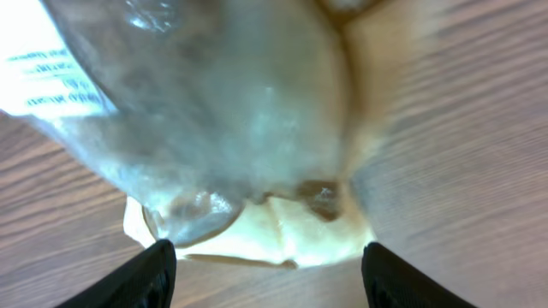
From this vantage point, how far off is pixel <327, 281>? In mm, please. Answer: Maybe 229 millimetres.
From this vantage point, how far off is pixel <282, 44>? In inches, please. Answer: Roughly 5.1 inches.
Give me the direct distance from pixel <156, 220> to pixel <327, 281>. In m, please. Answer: That's roughly 0.145 metres.
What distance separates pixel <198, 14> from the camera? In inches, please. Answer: Around 4.9 inches.
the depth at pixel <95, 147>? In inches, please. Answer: 6.2 inches or so.
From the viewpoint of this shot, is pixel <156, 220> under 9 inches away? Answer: yes
